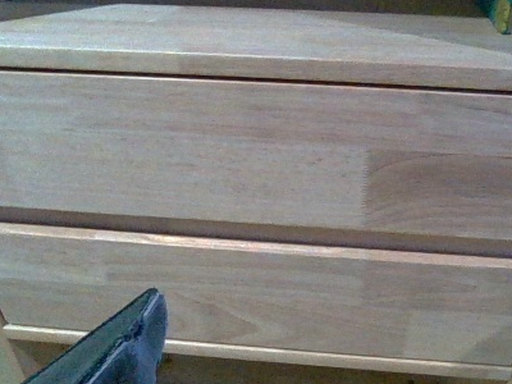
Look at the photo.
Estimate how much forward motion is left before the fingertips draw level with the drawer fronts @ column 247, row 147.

The axial distance from the jaws to the drawer fronts @ column 247, row 147 is 31cm.

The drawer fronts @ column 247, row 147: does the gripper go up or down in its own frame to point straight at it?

To aim directly at the drawer fronts @ column 247, row 147, the end effector must shift, in its own frame, down.

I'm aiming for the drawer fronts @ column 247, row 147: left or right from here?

In the photo, the drawer fronts @ column 247, row 147 are found to the left of the gripper.

